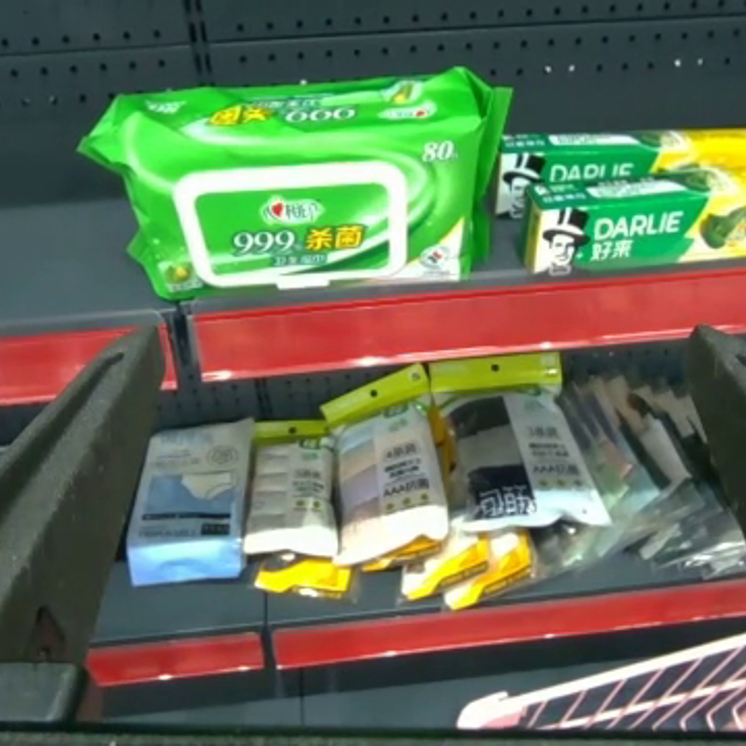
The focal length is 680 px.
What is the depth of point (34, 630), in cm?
8.0
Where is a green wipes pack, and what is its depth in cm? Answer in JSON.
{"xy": [309, 185], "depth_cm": 35.1}
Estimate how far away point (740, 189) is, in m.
0.415
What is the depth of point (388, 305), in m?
0.417
